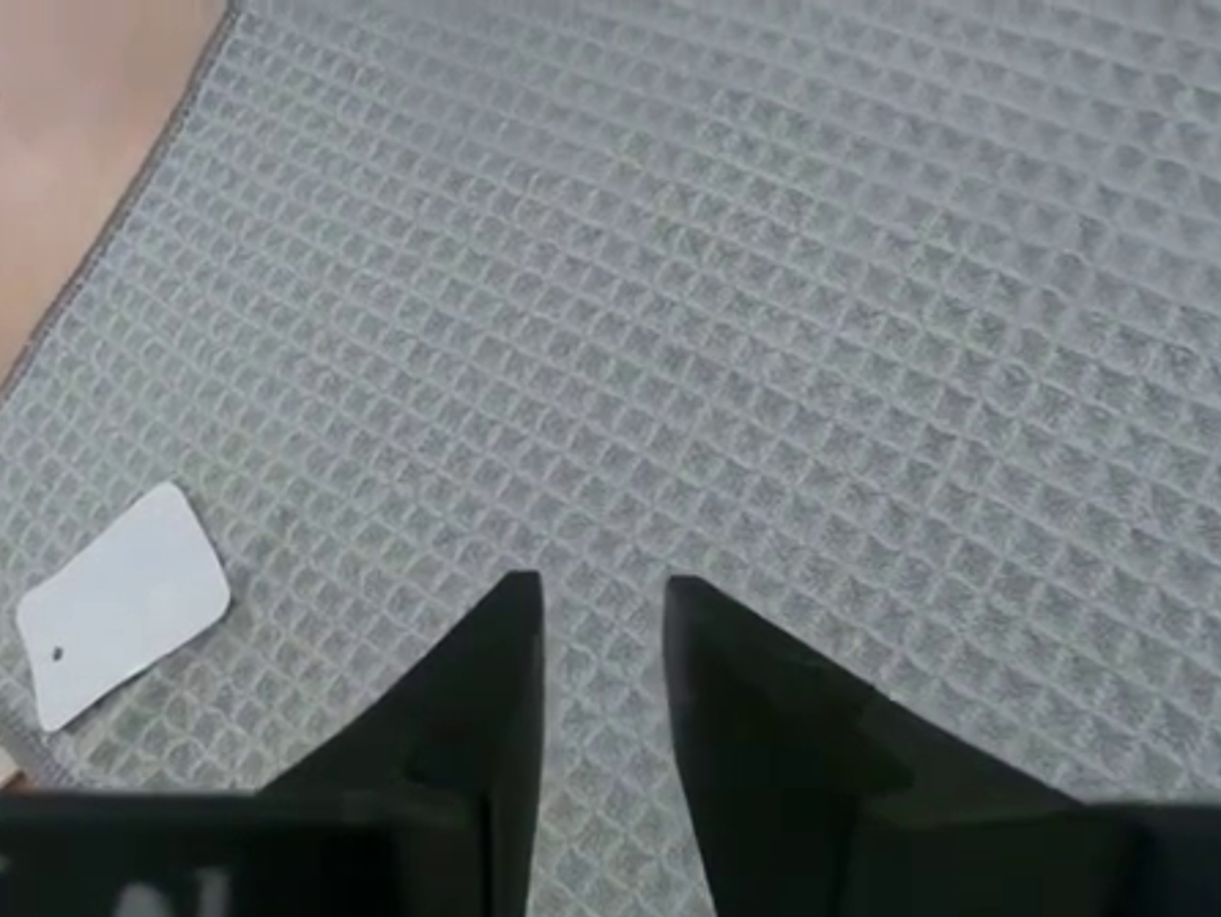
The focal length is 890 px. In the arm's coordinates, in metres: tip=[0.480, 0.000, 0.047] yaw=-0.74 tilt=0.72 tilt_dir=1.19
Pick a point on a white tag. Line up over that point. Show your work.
White tag: pixel (132, 603)
Where the gripper would land: (654, 682)
Offset right in the picture ≈ -0.108 m
Offset up in the picture ≈ 0.019 m
Picture right, in the arm's axes = (cos(yaw), sin(yaw)) = (cos(-0.74), sin(-0.74)) = (0.738, -0.674)
Picture up, in the arm's axes = (-sin(yaw), cos(yaw)) = (0.674, 0.738)
Move = offset right × picture right + offset up × picture up = -0.108 × (0.738, -0.674) + 0.019 × (0.674, 0.738) = (-0.067, 0.087) m
Target = tip + move = (0.480, 0.000) + (-0.067, 0.087) = (0.413, 0.087) m
Distance to move = √((-0.067)² + 0.087²) = 0.110 m
Lined up before moving (within 0.02 m)? 0.110 ≥ 0.02, so no
